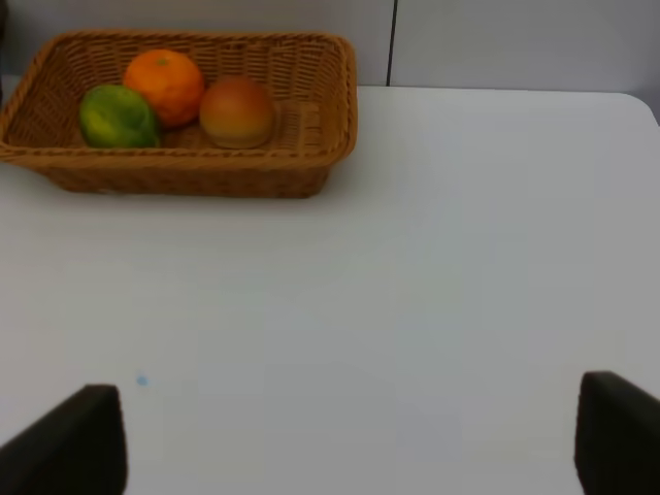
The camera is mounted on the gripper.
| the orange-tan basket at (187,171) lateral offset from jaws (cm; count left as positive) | 11.8 |
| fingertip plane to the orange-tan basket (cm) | 39.5 |
